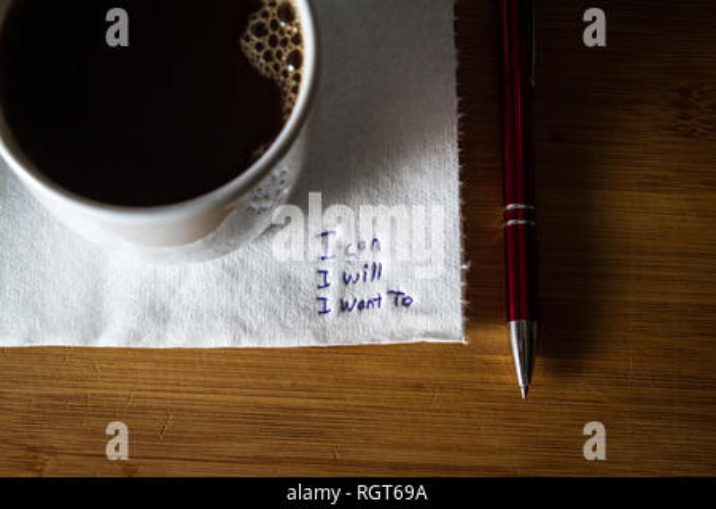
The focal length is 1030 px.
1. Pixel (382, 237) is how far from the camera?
33.5 cm
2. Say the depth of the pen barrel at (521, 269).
33.4 cm
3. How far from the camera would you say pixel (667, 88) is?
35.3 cm
